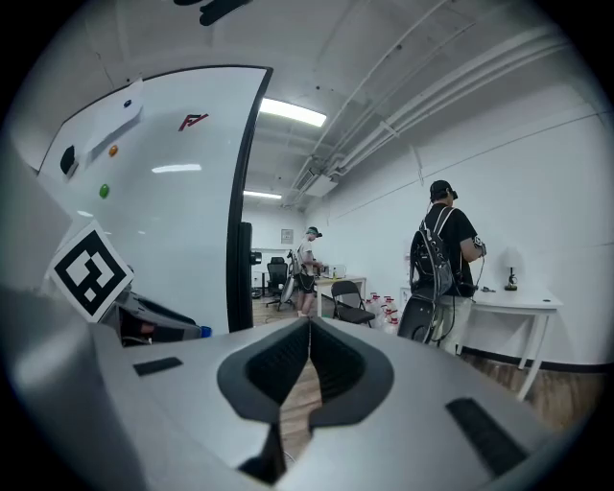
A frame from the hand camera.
Where along the depth axis is point [379, 208], counting from the camera?
(A) 1.62 m
(B) 2.39 m
B
Estimate the camera's range to the folding chair at [350, 299].
(A) 1.19 m
(B) 2.54 m
B
Which is farther out, point [248, 178] or point [285, 146]?
(A) point [285, 146]
(B) point [248, 178]
B
Let me know the depth of point [313, 146].
(A) 2.56 m
(B) 3.59 m
A
Does point [307, 170] or point [283, 193] sit farther from the camera?
(A) point [283, 193]
(B) point [307, 170]
A
Is distance camera to point [302, 190] smaller than 2.1 m?
(A) Yes
(B) No
B
Please give distance of point [379, 208] from point [302, 190].
(A) 1.41 m
(B) 2.09 m
B
